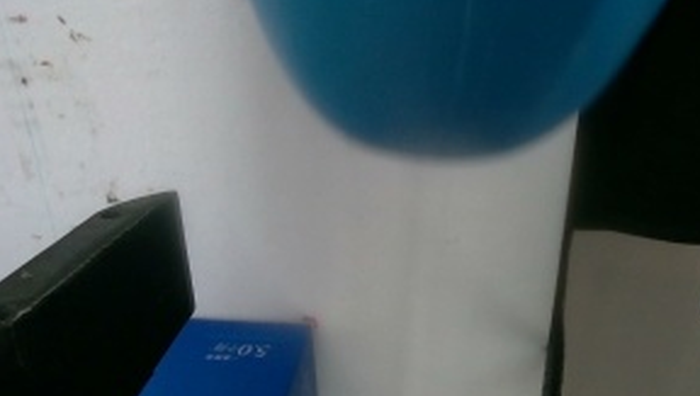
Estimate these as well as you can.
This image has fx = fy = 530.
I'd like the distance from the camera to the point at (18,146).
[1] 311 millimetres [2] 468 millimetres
1
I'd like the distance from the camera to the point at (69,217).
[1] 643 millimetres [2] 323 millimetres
2
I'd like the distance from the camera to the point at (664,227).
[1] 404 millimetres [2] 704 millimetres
1
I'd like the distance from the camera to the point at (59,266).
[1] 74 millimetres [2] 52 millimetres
1
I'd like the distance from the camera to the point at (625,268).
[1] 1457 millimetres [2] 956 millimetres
2
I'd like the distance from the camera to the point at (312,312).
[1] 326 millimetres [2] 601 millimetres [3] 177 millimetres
1
